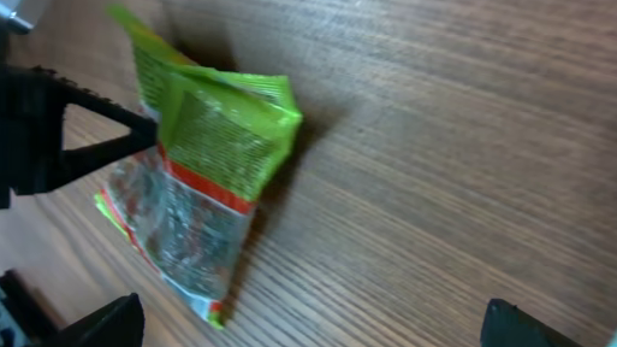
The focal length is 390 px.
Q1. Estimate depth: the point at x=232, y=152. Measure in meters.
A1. 0.219 m.

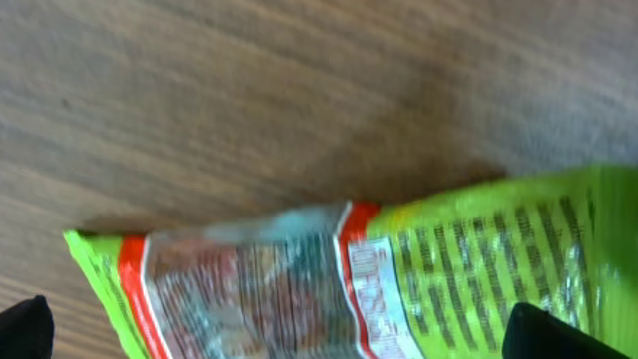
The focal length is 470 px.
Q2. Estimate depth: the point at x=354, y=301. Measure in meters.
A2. 0.142 m.

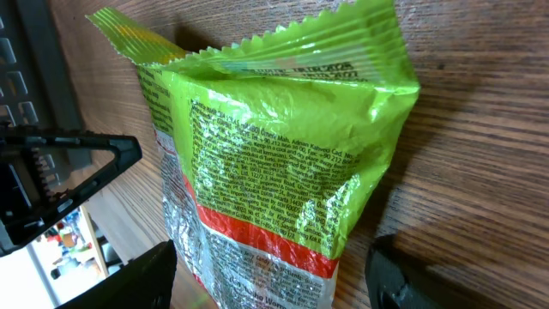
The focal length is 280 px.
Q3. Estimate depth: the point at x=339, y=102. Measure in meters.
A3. 0.069 m.

